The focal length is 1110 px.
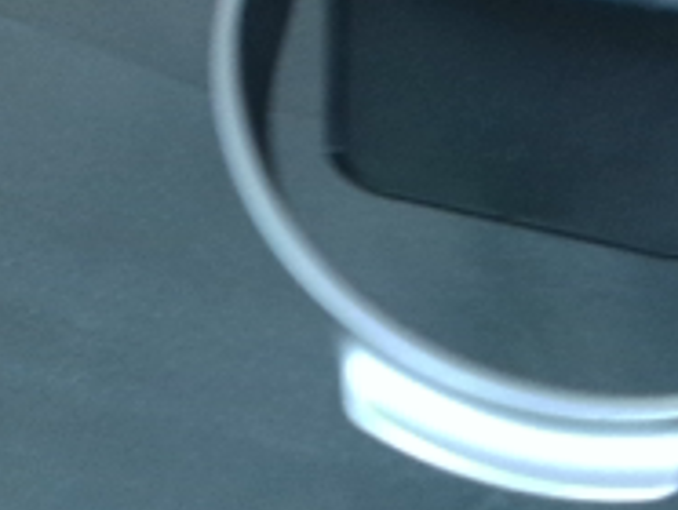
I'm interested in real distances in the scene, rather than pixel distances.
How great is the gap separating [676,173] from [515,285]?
5.59 inches

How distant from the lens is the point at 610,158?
0.296m

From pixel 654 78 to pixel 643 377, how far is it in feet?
0.575

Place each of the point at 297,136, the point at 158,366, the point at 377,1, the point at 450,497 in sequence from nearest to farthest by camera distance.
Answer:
the point at 377,1, the point at 450,497, the point at 158,366, the point at 297,136

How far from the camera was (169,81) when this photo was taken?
1.621 ft

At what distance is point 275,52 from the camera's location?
205mm

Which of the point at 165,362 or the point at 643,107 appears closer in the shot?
the point at 643,107

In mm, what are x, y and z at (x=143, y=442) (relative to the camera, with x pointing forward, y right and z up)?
(401, -69, -67)

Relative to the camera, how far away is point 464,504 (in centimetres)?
38.4

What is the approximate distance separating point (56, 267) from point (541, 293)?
188 mm

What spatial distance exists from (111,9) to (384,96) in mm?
252

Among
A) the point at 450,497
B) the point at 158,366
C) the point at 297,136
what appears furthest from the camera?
the point at 297,136

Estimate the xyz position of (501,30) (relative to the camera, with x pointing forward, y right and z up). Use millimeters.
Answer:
(268, 39, 54)

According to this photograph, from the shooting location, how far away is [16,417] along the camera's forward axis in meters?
0.403

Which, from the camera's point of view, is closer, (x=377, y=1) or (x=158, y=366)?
(x=377, y=1)

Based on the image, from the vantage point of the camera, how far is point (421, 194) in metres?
0.331

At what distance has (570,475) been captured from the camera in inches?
6.58

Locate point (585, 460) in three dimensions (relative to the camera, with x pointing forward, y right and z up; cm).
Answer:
(16.6, 3.6, -3.0)

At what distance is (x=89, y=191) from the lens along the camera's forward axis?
458 millimetres

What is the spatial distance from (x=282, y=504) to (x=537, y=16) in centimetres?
20.1

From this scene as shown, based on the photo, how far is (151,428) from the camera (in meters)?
0.405

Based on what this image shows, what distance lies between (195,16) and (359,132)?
22.7 centimetres

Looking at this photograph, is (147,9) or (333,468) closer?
(333,468)
